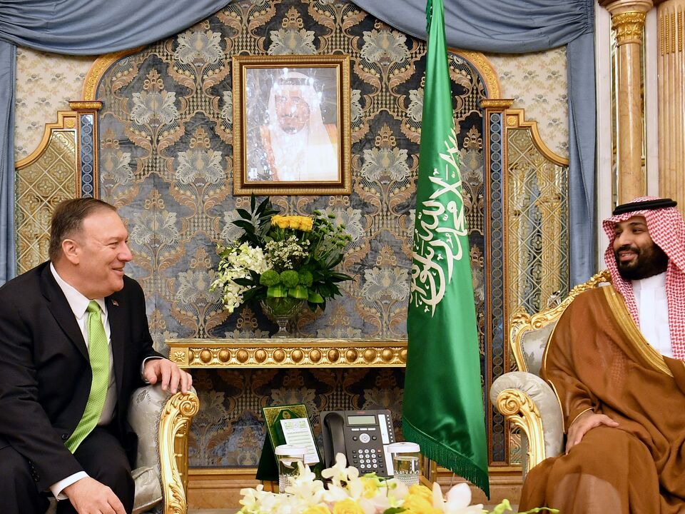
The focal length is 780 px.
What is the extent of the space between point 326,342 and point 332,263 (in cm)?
45

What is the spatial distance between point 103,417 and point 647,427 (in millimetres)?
1941

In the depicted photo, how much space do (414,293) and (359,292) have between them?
1.00 m

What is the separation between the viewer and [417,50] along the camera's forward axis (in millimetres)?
4330

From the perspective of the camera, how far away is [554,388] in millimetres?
2977

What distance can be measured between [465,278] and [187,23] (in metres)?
2.17

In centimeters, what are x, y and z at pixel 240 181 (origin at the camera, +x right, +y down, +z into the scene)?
(-56, -41, 428)

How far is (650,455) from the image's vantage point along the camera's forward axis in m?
2.59

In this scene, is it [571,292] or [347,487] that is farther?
[571,292]

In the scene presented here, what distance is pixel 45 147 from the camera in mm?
4279

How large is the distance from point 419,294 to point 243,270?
105 centimetres

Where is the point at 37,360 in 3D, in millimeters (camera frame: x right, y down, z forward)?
(-1000, 340, 2595)

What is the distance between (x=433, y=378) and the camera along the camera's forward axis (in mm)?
3194

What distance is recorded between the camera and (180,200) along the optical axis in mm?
4329

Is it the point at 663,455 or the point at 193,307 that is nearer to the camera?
the point at 663,455

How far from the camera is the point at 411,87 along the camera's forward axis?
170 inches

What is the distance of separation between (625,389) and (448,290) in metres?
0.78

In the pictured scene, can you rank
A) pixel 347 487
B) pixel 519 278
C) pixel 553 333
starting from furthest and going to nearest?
pixel 519 278 > pixel 553 333 > pixel 347 487

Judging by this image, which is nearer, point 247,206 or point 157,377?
point 157,377

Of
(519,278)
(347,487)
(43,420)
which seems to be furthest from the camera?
(519,278)

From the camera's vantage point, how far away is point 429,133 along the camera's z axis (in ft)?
10.8

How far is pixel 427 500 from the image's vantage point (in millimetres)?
1355

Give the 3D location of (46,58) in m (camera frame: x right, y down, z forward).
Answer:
(-1.62, -1.09, 4.33)
